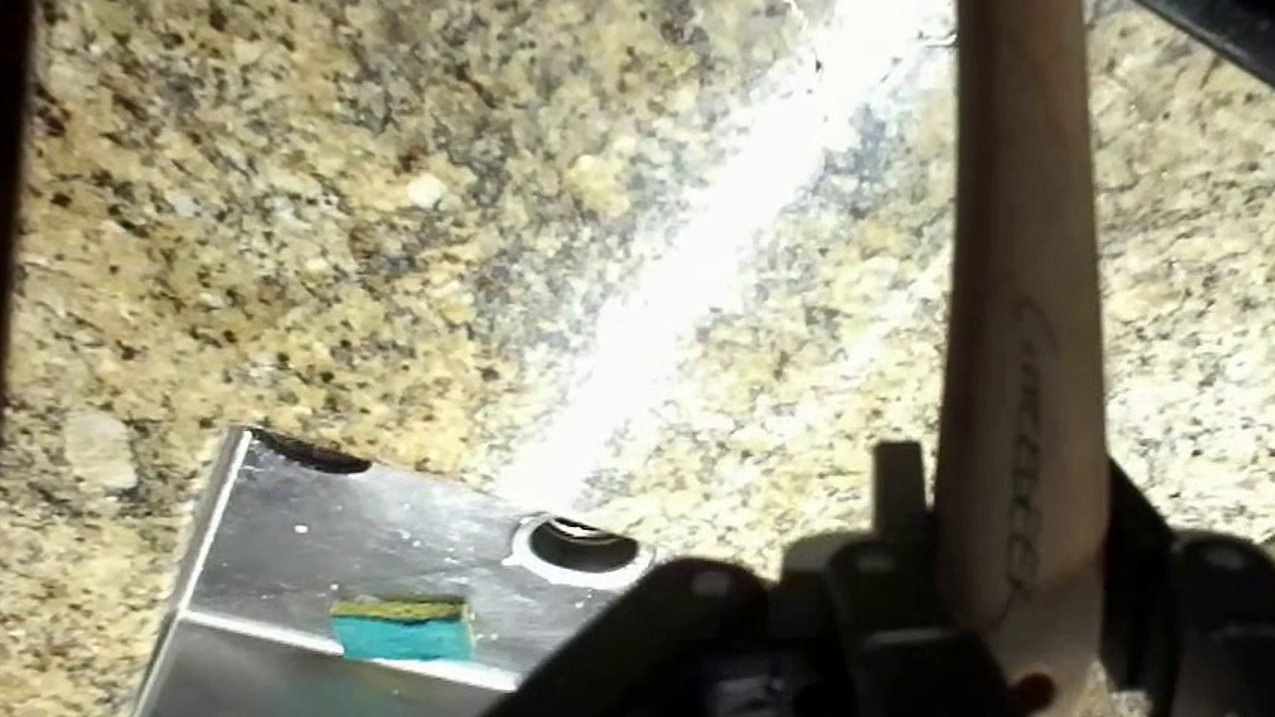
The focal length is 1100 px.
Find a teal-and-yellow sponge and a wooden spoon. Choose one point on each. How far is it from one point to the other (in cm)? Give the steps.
Teal-and-yellow sponge: pixel (404, 632), depth ≈ 97.7 cm
Wooden spoon: pixel (1025, 201), depth ≈ 14.4 cm
Gap across the image ≈ 44.1 cm
Depth gap = 97.7 - 14.4 = 83.3 cm
Straight-line distance = sqrt(gap across the image^2 + depth gap^2) = sqrt(44.1^2 + 83.3^2) = 94.3 cm
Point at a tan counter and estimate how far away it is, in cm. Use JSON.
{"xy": [431, 231], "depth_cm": 43.3}
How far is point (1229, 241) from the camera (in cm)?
44.5
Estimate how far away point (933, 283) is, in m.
0.460
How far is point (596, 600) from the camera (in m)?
0.977
